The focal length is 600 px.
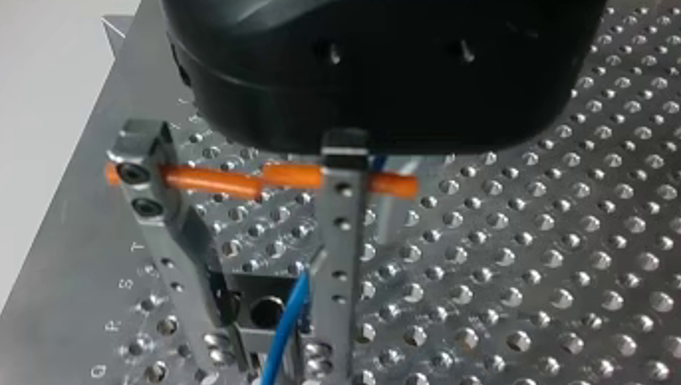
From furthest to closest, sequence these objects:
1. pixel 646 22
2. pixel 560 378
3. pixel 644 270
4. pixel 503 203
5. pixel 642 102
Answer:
pixel 646 22, pixel 642 102, pixel 503 203, pixel 644 270, pixel 560 378

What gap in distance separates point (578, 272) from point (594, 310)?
0.059ft

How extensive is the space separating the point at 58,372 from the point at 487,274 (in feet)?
0.59

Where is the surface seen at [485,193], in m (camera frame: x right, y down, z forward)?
(0.068, 0.000, 0.289)

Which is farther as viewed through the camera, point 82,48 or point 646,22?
point 82,48

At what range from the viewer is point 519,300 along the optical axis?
252 mm

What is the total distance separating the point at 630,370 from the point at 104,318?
208 mm

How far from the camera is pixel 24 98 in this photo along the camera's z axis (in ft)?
1.38

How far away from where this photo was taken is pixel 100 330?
0.801 ft

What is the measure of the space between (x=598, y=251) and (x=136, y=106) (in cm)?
24.6

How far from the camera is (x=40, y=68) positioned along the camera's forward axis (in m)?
0.44

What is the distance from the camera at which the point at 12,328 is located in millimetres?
244

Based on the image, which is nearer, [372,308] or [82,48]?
[372,308]

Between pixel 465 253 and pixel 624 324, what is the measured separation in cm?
6.7

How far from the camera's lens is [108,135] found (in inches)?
12.48

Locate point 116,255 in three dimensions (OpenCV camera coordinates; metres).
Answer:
(-0.101, 0.028, 0.268)

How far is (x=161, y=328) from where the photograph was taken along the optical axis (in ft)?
0.81

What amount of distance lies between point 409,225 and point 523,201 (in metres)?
0.06

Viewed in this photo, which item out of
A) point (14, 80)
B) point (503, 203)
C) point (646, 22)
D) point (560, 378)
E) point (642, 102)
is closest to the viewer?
point (560, 378)

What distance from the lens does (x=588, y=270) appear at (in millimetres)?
261

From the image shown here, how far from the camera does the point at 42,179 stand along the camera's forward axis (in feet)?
1.21

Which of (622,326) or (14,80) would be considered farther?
(14,80)

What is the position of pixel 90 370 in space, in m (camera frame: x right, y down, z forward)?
(-0.098, 0.070, 0.233)
